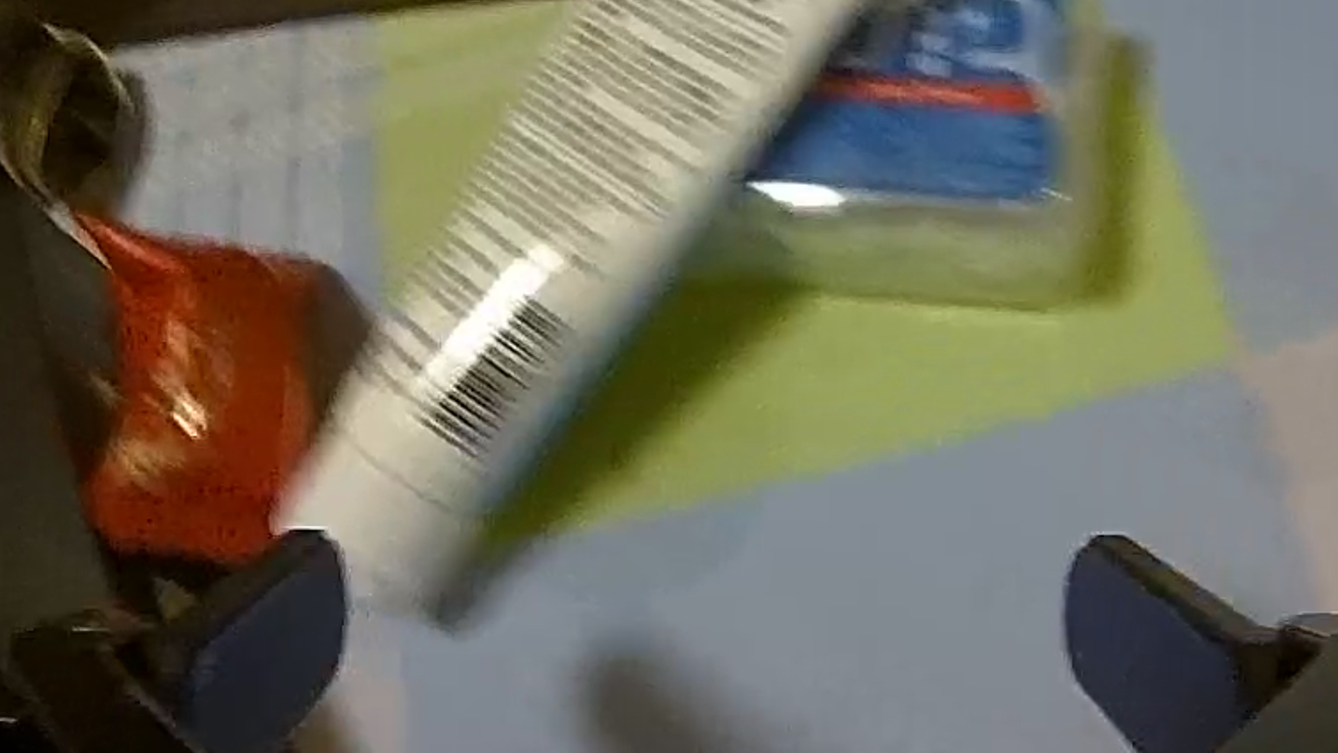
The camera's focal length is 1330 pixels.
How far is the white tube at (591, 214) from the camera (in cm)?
21.8
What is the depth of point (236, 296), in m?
0.218
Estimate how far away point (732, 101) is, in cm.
20.0
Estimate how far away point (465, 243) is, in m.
0.205
